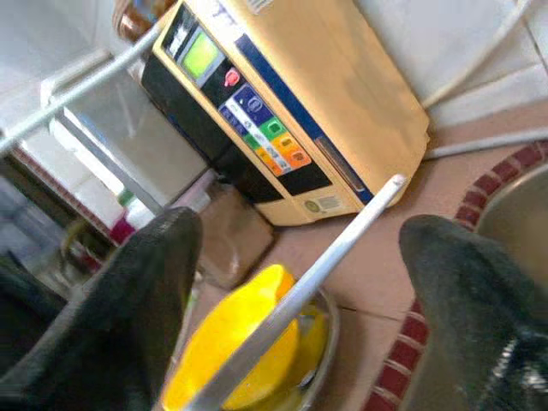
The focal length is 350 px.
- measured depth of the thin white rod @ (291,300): 10.9 centimetres
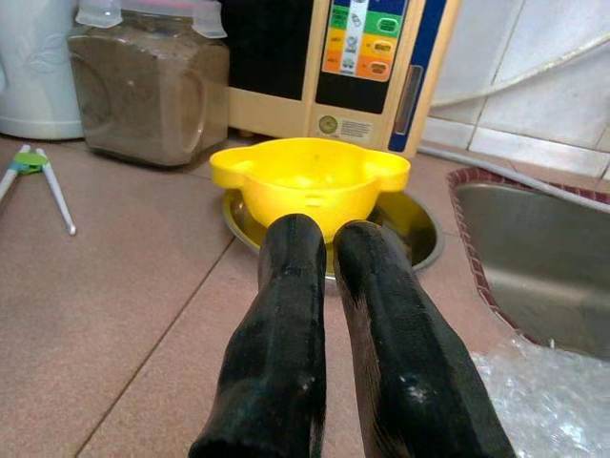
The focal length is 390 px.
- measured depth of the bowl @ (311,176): 32.1 centimetres
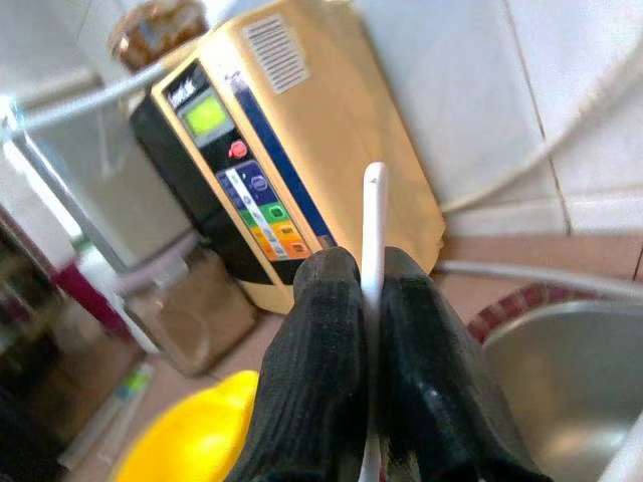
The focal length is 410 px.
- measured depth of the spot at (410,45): 35.9 centimetres
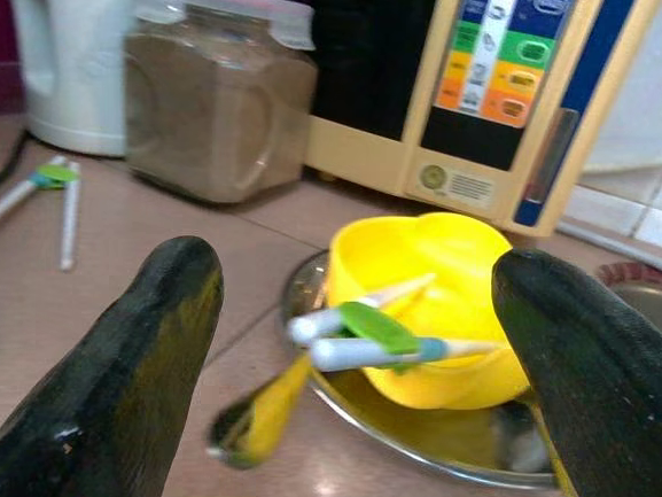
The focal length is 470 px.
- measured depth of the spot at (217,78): 28.6 centimetres
